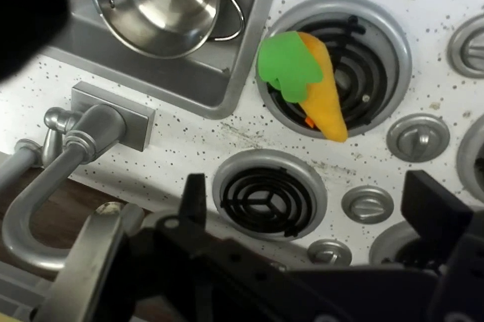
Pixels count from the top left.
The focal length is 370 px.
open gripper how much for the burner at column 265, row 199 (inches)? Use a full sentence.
The burner at column 265, row 199 has a width of 4 inches.
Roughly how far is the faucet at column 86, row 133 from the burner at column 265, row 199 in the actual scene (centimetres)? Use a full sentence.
Measured in 3D, the distance from the faucet at column 86, row 133 to the burner at column 265, row 199 is 20 centimetres.
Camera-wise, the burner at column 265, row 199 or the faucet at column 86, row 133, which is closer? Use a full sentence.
Between the faucet at column 86, row 133 and the burner at column 265, row 199, the nearer to the camera turns out to be the faucet.
